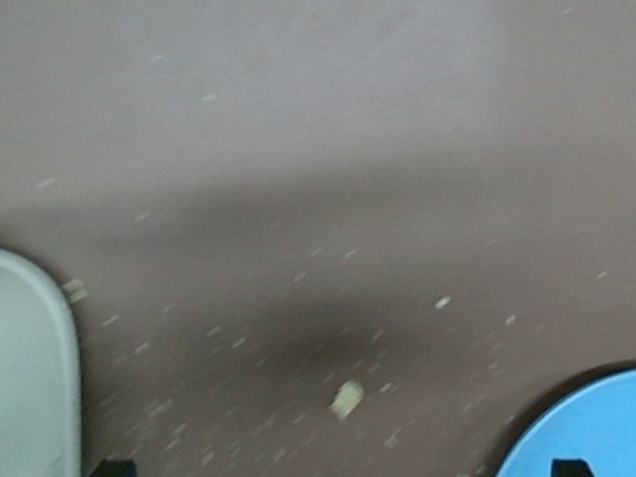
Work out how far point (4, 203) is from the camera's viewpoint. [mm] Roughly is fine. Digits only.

374

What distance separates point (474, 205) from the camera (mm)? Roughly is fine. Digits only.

377

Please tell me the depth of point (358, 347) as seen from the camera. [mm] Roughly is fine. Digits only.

390

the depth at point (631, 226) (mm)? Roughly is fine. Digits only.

380

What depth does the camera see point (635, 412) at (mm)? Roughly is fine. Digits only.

391

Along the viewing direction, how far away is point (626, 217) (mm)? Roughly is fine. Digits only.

379

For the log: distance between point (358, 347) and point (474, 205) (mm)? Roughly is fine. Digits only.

101

